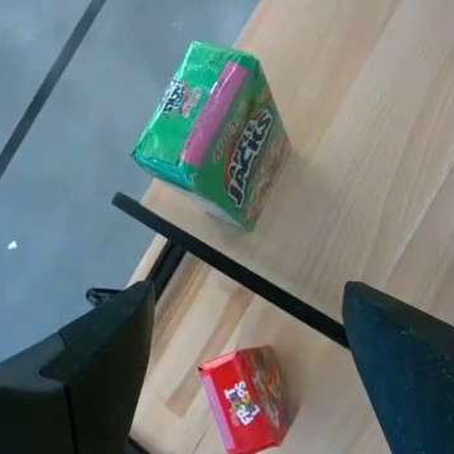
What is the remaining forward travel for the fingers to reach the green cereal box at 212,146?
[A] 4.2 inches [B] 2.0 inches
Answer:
[A]
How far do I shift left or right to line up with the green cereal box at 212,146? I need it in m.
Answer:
0.013 meters to the left
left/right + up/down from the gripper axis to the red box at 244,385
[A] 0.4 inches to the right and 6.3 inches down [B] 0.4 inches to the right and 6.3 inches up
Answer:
[A]
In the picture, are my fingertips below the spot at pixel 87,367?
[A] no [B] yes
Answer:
[A]
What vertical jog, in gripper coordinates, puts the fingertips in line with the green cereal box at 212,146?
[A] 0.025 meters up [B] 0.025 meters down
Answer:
[A]
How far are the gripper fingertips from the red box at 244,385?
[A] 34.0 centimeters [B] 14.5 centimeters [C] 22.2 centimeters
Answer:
[C]
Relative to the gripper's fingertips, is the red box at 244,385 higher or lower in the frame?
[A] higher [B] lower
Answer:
[B]
